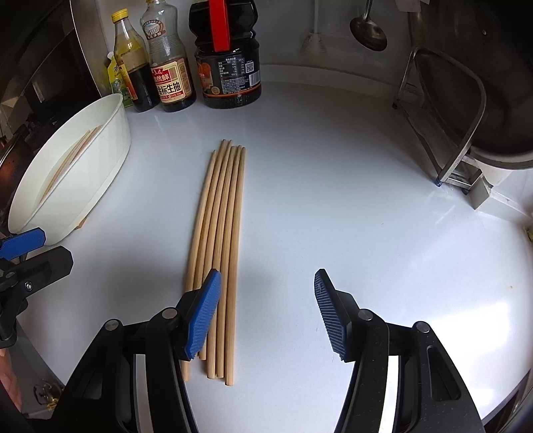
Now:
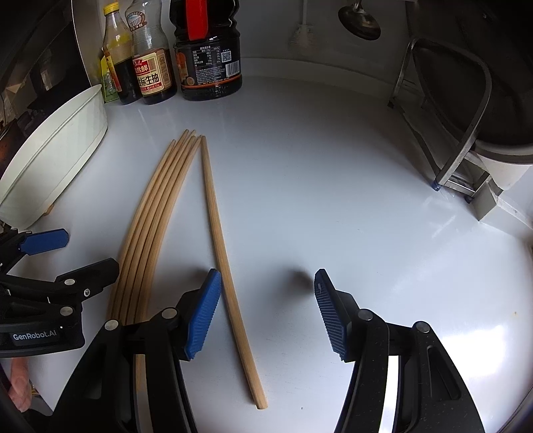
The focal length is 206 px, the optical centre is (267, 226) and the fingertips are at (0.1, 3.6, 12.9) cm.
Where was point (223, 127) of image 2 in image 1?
[245, 134]
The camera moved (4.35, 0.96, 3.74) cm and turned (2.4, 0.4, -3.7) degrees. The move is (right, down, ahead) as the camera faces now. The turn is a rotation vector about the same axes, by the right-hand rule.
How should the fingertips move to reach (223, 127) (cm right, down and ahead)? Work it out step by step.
In image 1: (245, 134)
Lens distortion: too large to triangulate
Estimated depth ≈ 21.6 cm
Right of the camera ≈ -5.2 cm
Down from the camera ≈ -11.7 cm
Offset = (right, down, depth) - fingertips = (-5.2, -11.7, 21.6) - (0.1, 3.6, 12.9) = (-5.3, -15.3, 8.7) cm
If I closed now, would that point be between the fingertips? no
